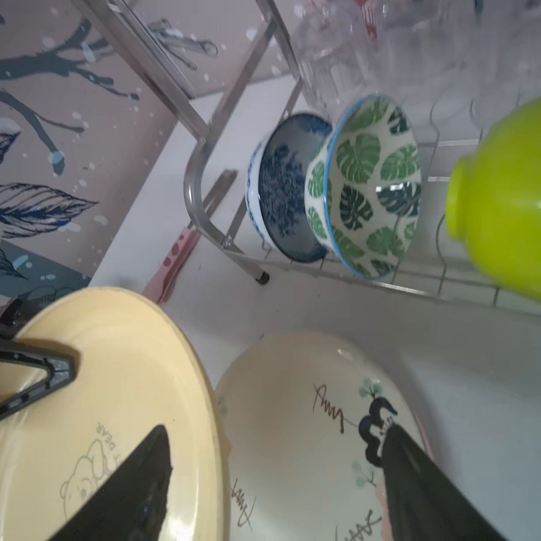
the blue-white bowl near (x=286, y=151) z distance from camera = 27 centimetres
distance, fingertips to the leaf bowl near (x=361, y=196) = 22 centimetres
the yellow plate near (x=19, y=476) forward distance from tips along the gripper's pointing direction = 5 centimetres
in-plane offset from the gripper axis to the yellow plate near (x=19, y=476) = left by 16 centimetres, down by 10 centimetres
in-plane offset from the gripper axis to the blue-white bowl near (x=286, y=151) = right by 1 centimetre, then up by 5 centimetres
